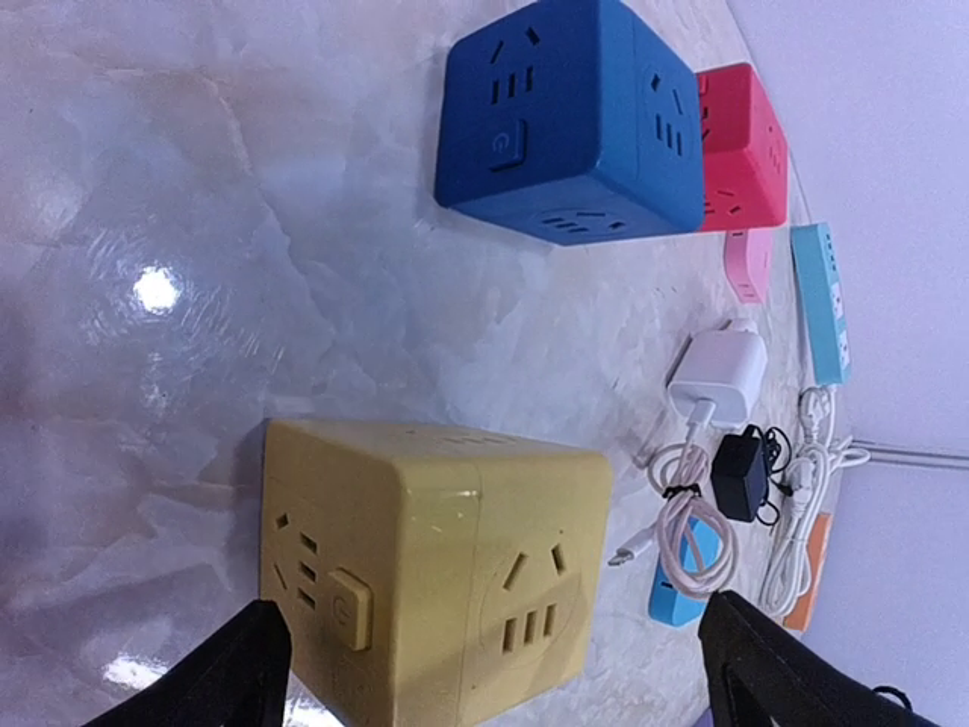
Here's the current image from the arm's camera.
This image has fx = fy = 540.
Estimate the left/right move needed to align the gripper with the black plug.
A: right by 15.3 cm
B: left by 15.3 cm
A: right by 15.3 cm
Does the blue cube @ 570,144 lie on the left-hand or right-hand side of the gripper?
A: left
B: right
B: right
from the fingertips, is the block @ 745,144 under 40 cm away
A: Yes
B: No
A: Yes
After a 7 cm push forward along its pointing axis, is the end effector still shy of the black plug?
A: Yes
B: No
A: Yes
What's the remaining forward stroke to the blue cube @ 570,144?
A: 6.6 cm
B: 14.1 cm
A: 6.6 cm
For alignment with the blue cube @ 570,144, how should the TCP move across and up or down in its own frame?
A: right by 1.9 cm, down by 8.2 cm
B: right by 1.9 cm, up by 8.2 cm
B: right by 1.9 cm, up by 8.2 cm
